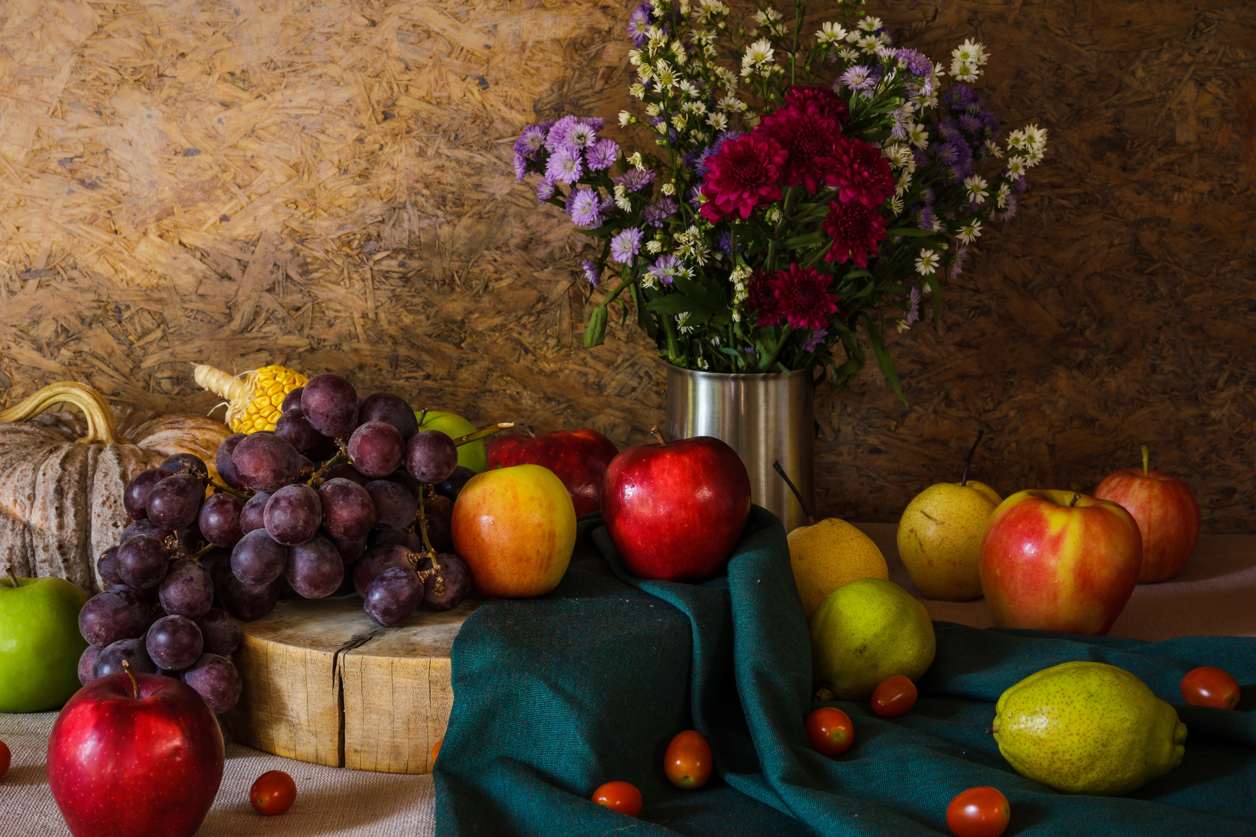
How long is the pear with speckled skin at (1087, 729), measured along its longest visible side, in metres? 0.082 metres
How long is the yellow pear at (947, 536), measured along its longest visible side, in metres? 0.105 metres
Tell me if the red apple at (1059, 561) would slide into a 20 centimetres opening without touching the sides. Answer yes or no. yes
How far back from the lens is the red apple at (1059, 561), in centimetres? 78.1 centimetres
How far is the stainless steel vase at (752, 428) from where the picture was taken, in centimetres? 86.3 centimetres
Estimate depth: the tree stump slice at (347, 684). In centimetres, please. 66.7 centimetres
